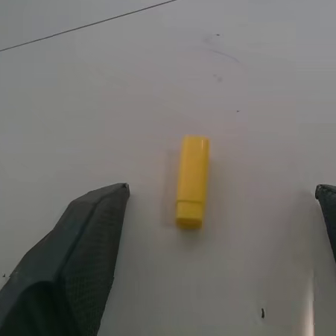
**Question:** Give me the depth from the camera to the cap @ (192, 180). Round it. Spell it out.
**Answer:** Ten centimetres.

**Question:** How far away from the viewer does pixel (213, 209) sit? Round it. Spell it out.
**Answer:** Ten centimetres.

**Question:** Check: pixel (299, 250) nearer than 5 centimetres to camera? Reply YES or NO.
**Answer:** NO.

